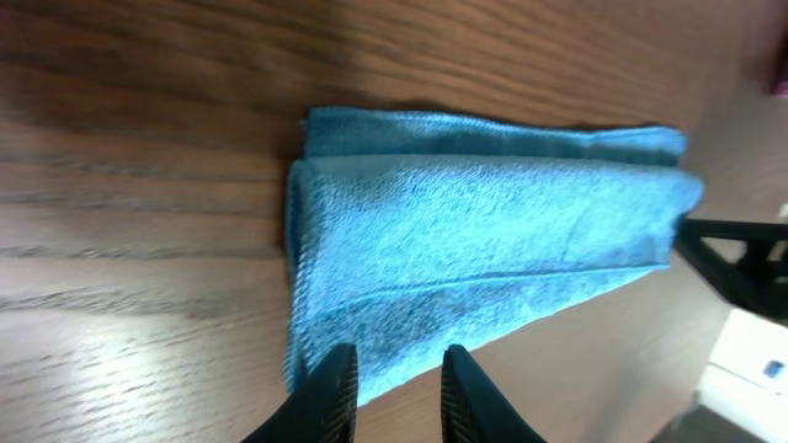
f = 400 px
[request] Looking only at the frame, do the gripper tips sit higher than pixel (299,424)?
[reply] yes
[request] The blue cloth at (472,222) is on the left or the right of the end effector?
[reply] right
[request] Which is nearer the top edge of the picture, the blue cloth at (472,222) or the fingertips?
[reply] the blue cloth at (472,222)
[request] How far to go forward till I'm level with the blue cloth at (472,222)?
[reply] roughly 3.3in
